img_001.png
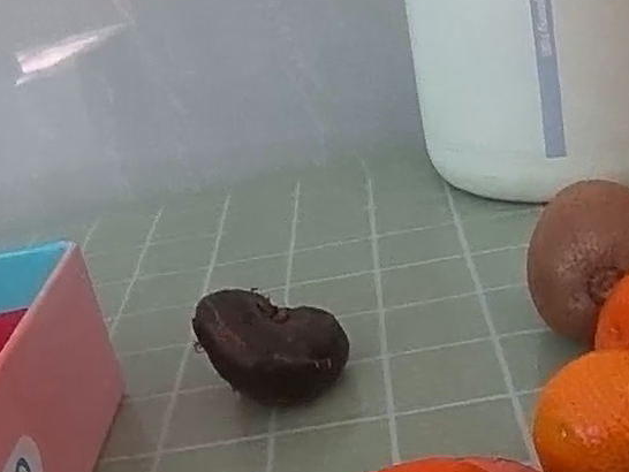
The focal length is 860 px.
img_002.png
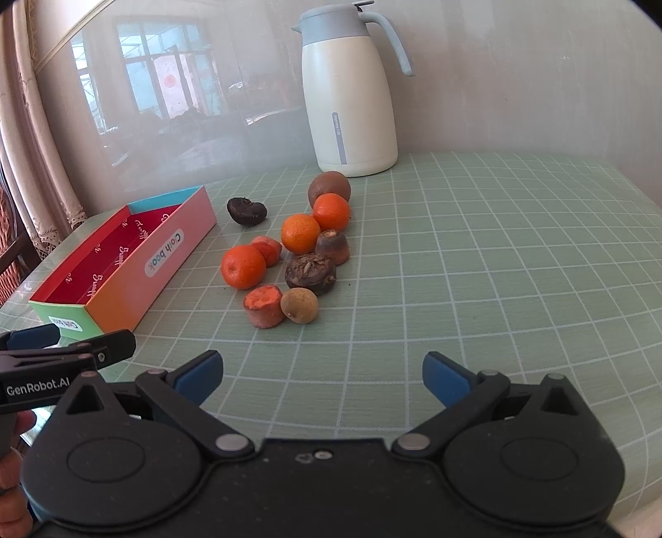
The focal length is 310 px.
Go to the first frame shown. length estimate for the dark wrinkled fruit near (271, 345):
4.8 centimeters
